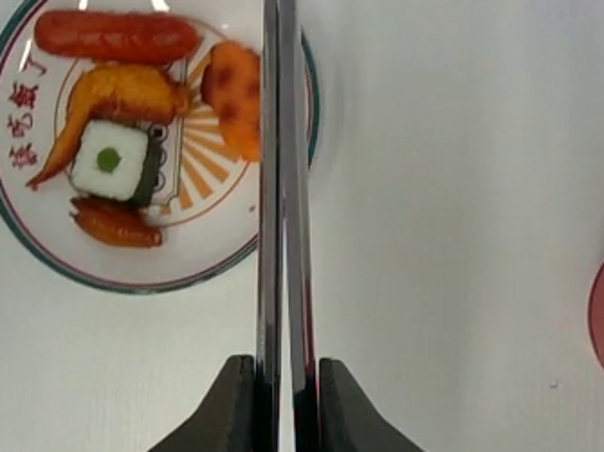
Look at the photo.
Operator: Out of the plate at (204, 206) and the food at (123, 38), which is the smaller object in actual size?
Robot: food
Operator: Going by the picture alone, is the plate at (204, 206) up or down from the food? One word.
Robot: down
